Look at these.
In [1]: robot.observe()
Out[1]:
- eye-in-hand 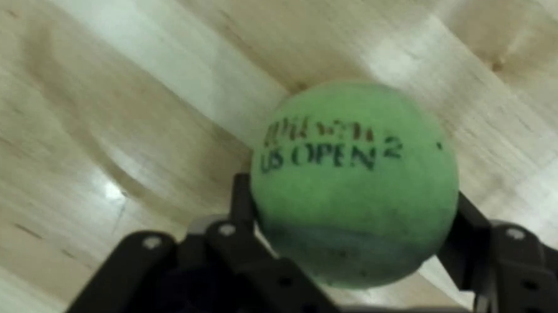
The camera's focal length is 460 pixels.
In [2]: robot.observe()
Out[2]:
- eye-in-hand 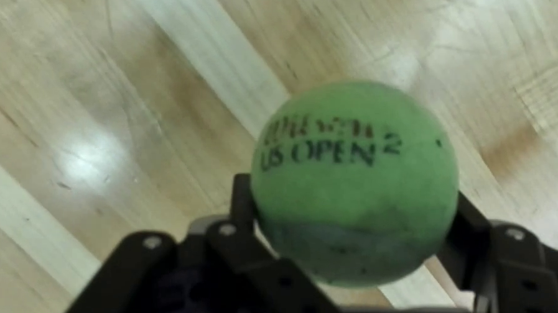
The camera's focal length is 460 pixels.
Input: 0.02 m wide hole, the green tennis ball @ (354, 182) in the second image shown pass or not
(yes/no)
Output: no
